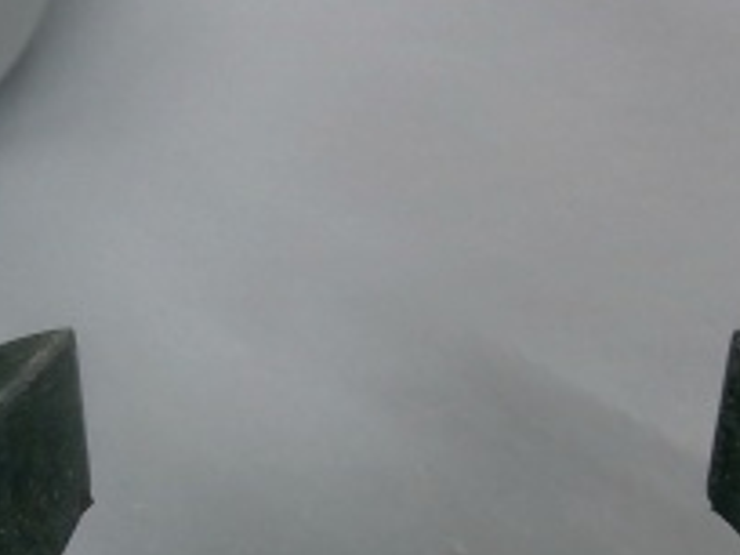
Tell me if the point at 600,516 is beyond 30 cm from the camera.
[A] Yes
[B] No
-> [B]
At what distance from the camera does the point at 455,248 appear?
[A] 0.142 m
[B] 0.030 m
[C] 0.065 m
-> [A]
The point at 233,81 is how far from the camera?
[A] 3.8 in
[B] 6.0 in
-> [B]
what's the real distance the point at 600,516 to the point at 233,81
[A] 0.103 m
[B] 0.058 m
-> [A]
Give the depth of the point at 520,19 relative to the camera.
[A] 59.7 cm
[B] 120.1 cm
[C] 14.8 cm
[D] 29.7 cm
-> [C]
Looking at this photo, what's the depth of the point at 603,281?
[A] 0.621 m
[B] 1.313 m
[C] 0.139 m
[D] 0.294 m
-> [C]
